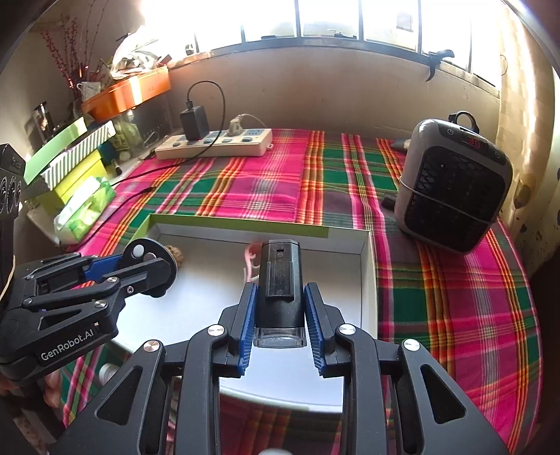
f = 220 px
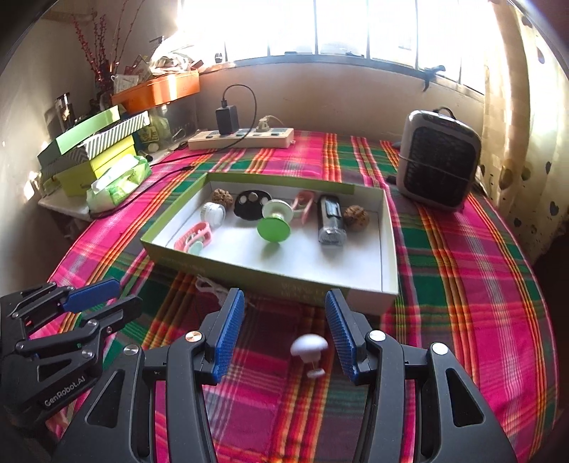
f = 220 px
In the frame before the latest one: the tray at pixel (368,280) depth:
16 cm
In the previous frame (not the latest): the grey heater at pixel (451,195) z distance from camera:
15 cm
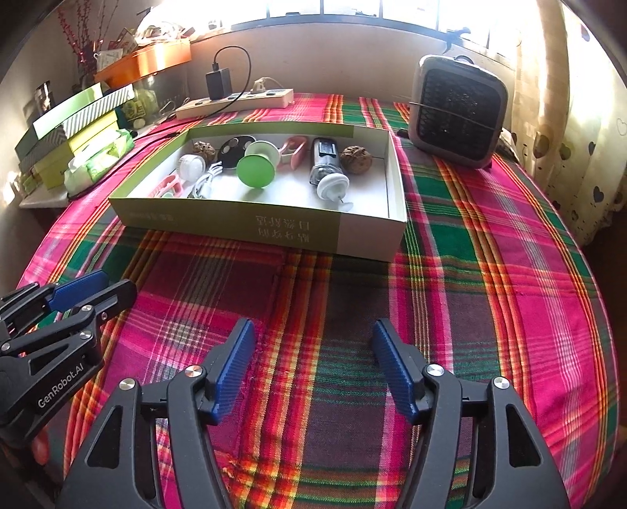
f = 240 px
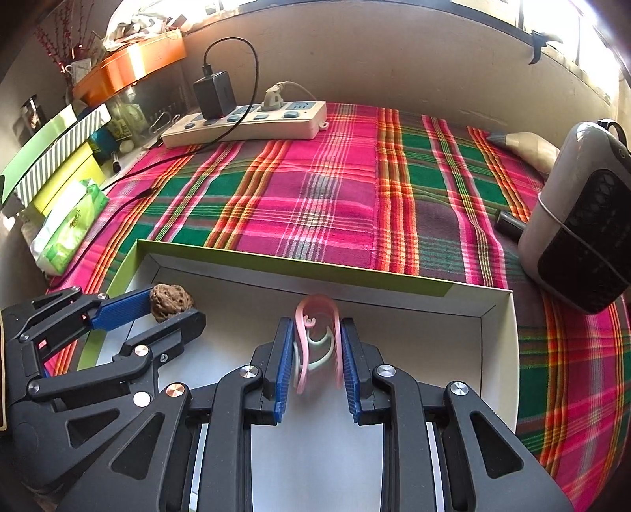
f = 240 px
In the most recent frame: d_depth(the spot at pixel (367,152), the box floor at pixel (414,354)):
12 cm
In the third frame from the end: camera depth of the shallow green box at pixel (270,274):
16 cm
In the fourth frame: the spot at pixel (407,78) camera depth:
30 cm
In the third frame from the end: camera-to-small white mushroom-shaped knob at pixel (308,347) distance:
13 cm
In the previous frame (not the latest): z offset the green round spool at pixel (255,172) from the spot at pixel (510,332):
7 cm
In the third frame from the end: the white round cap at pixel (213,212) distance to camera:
24 cm
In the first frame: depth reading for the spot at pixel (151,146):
49 cm
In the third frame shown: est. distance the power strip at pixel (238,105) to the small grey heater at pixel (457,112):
38 cm
